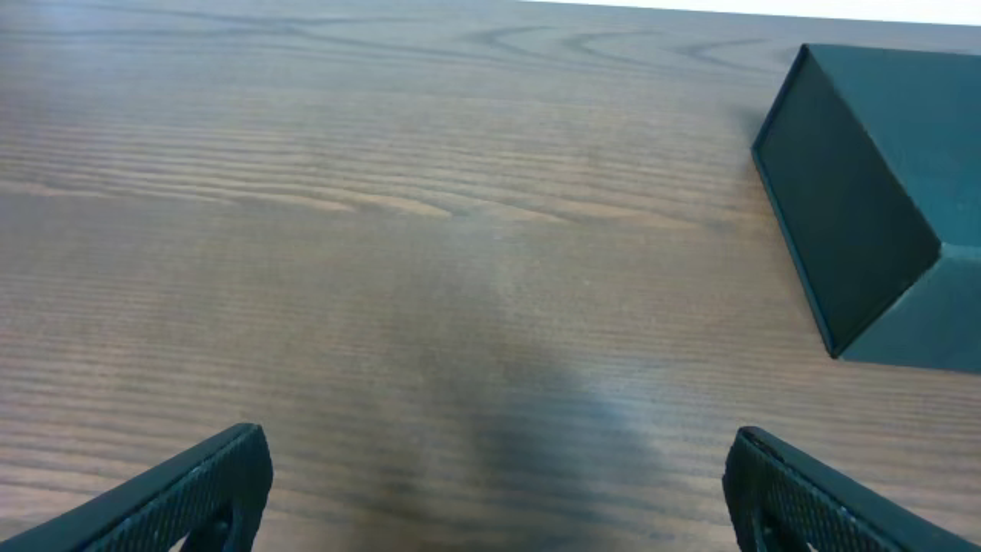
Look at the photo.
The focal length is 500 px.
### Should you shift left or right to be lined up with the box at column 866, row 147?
Right

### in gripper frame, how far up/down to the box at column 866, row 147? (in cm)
Up 2.3 cm

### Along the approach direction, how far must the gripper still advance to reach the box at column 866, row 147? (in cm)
17.6 cm

